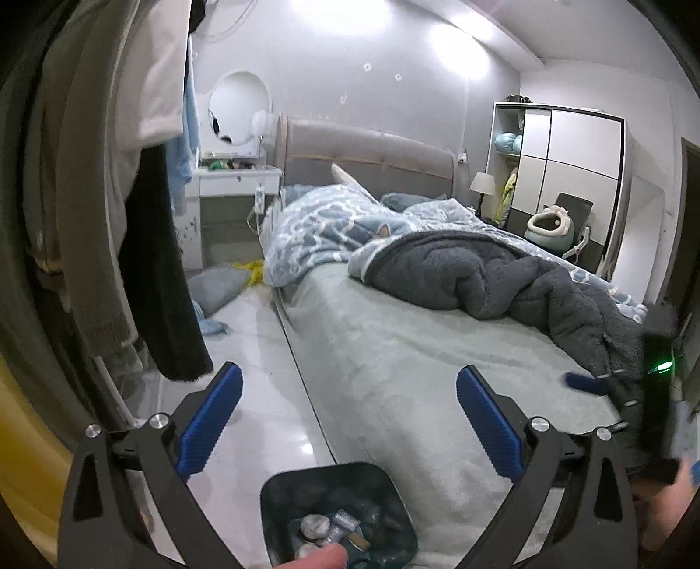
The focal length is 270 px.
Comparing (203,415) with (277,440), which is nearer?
(203,415)

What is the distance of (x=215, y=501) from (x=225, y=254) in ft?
5.303

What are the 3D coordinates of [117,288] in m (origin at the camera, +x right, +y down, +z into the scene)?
(-0.344, -0.002, 0.291)

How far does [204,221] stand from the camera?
5.203ft

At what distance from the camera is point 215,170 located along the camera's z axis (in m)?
1.375

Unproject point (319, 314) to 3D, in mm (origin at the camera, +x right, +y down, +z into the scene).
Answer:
(-76, 65, 707)

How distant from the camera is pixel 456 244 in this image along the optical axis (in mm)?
658

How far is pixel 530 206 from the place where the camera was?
6.745ft

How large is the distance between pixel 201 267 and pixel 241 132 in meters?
0.937

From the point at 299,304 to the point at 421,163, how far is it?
170.4 centimetres

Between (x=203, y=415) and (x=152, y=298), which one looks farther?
(x=152, y=298)

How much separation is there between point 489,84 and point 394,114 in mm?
1405

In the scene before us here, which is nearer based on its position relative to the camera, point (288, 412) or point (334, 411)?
point (334, 411)

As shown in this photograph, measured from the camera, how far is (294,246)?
2.941ft

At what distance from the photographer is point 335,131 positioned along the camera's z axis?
1632mm

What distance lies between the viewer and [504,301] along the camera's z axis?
0.567 m

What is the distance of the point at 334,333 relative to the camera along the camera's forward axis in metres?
0.603
